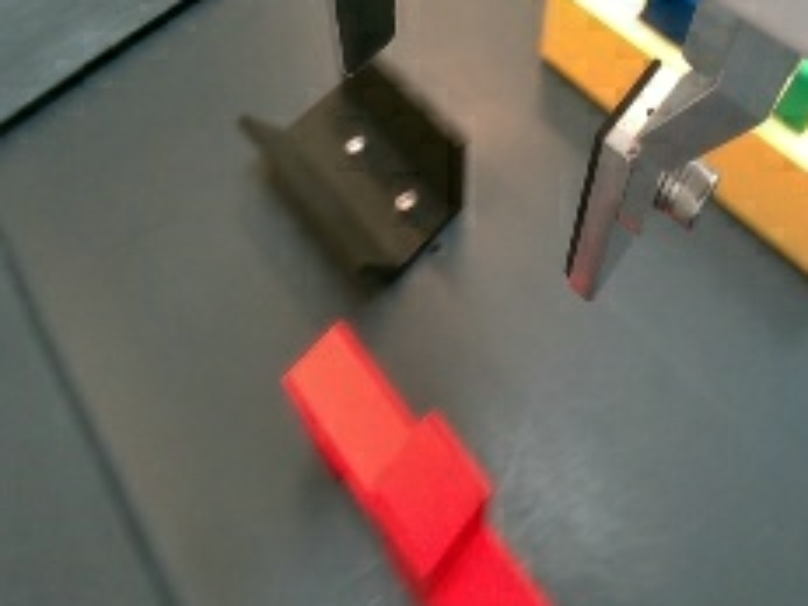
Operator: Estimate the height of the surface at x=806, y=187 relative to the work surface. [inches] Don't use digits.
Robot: two inches
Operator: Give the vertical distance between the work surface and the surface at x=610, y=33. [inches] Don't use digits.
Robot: two inches
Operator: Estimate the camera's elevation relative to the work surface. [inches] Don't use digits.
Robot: eleven inches
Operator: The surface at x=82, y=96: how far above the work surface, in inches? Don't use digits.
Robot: zero inches
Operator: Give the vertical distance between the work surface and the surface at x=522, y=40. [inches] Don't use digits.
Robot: zero inches
